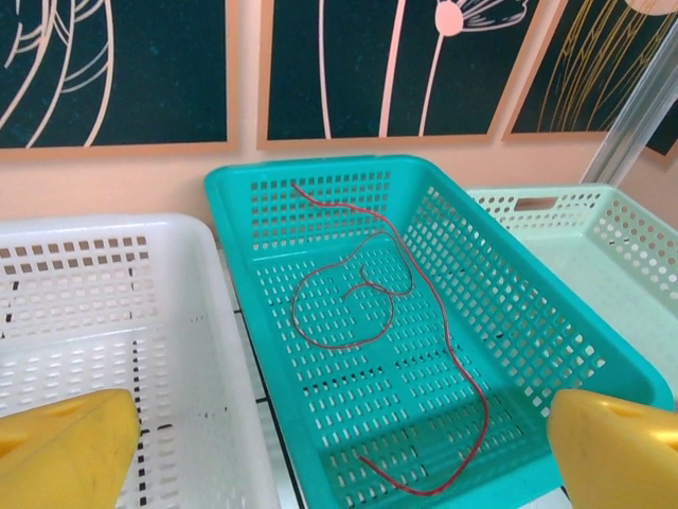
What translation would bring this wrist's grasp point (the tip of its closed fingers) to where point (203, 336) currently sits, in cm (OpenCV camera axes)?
(-9.2, 2.0, 19.0)

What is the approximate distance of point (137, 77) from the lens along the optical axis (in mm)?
373

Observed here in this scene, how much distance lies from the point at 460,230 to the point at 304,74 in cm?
22.8

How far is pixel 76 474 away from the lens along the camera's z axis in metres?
0.075

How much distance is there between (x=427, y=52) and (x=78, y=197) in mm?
401

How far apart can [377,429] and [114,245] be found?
261mm

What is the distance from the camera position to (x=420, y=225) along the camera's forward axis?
494 millimetres

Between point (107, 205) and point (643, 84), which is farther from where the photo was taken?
point (643, 84)

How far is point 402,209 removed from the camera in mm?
511

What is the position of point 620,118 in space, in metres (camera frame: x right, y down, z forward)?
(0.445, -0.218, 0.651)

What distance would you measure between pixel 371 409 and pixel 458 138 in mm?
377

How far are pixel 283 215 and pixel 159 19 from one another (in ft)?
0.688

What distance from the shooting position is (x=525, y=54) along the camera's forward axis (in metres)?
0.512

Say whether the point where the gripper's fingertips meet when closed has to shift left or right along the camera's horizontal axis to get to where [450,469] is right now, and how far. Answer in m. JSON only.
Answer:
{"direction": "right", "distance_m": 0.087}

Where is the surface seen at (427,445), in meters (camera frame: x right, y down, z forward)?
(0.073, 0.152, 0.335)

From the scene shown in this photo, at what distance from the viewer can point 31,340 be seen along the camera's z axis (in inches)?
13.57

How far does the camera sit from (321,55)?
0.421 meters

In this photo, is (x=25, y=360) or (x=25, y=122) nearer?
(x=25, y=360)

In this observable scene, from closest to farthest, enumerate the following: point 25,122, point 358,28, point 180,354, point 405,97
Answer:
point 180,354
point 25,122
point 358,28
point 405,97

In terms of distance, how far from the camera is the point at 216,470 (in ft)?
0.802

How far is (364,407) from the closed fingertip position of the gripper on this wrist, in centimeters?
27.6

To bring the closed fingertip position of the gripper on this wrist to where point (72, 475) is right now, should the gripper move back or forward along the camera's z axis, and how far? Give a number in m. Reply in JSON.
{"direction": "back", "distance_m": 0.020}

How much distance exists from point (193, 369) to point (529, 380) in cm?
28.3

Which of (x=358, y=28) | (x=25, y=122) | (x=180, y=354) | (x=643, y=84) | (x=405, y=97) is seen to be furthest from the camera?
(x=643, y=84)

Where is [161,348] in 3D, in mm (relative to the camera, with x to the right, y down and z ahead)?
(-151, 79, 359)

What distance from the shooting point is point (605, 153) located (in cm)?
68.4

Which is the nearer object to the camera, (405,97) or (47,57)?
(47,57)
